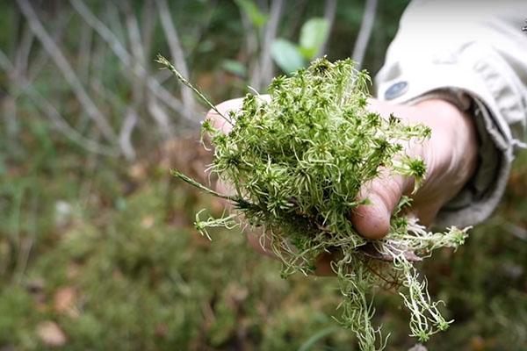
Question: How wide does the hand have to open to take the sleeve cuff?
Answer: Approx. 3.9 inches.

